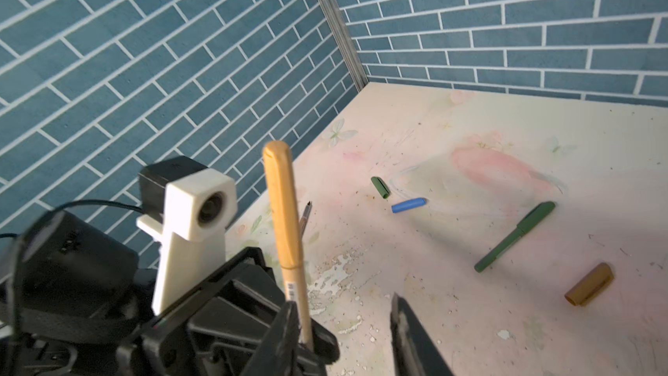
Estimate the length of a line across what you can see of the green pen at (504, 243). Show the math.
Physical span: about 14.2 cm
Opposite edges: (475, 270), (551, 201)
Span in the image = sqrt((551 - 475)^2 + (270 - 201)^2) = 103 px
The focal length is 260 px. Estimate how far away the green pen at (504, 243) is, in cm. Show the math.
Distance from the camera = focal length * physical span / span in the image = 260 * 14.2 / 103 = 35.8 cm
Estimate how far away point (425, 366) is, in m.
0.064
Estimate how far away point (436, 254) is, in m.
0.400
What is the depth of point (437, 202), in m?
0.456
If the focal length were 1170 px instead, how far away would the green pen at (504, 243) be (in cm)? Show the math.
Distance from the camera = focal length * physical span / span in the image = 1170 * 14.2 / 103 = 161.3 cm
